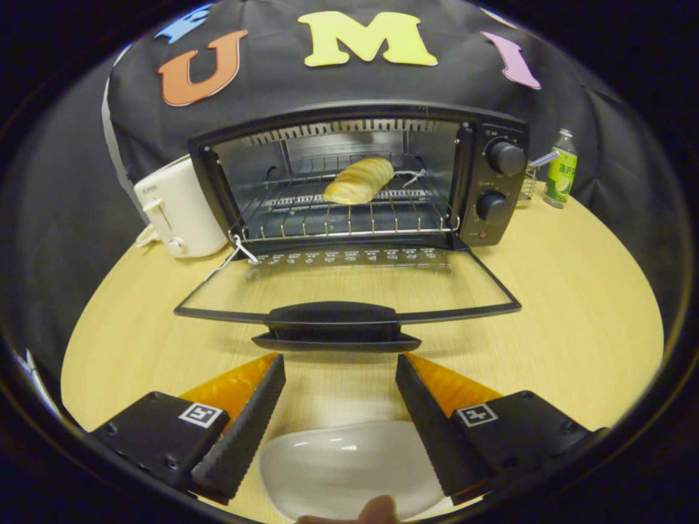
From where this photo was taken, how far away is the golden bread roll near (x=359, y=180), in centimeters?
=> ~21.6 cm.
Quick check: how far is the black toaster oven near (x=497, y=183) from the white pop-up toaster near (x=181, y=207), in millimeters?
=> ~369 mm.
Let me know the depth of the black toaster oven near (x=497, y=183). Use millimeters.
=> ~189 mm.
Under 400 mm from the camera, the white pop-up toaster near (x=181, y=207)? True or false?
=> True.
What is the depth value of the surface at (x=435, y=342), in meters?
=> ~0.179 m.
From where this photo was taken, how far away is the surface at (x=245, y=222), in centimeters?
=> ~25.6 cm.
